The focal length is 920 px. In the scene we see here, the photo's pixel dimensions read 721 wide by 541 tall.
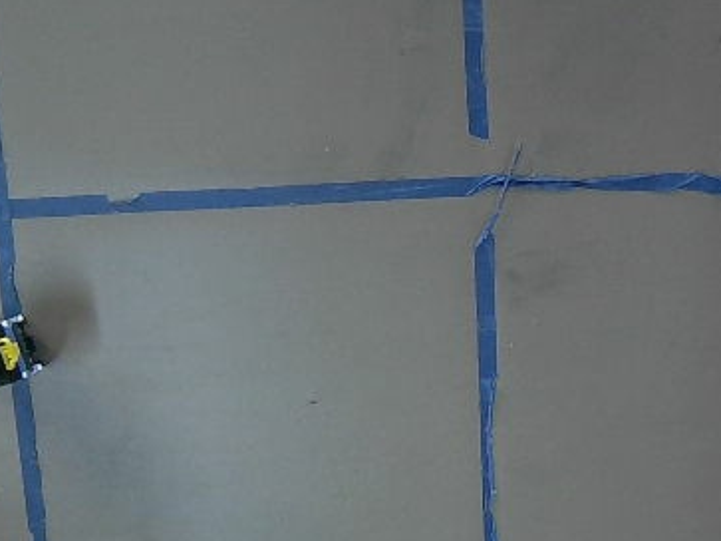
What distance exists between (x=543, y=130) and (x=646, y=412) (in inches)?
6.20

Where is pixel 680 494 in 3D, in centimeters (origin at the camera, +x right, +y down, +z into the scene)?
(17.1, 12.0, 47.6)

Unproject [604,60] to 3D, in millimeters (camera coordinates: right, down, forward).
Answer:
(122, -105, 458)

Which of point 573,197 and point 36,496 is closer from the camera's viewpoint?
point 573,197

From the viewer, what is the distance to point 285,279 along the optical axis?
0.48 metres

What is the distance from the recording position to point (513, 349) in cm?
47.5

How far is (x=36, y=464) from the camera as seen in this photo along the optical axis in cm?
49.9

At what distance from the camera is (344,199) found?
47.4 centimetres

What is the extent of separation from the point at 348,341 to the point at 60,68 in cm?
19.6

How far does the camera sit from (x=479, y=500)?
48.4cm

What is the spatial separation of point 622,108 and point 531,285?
100mm

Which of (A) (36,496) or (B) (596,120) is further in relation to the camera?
(A) (36,496)

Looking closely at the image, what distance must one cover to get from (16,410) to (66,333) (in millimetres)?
50

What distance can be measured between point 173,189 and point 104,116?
0.05 m

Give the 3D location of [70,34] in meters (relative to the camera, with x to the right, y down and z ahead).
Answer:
(-0.142, -0.115, 0.476)

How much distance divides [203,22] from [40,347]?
0.18 meters

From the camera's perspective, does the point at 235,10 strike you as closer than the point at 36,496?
Yes

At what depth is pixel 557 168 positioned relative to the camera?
46.4cm

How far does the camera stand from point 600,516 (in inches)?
18.90

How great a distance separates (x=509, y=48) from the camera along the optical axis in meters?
0.46

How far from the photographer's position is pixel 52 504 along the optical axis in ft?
1.64
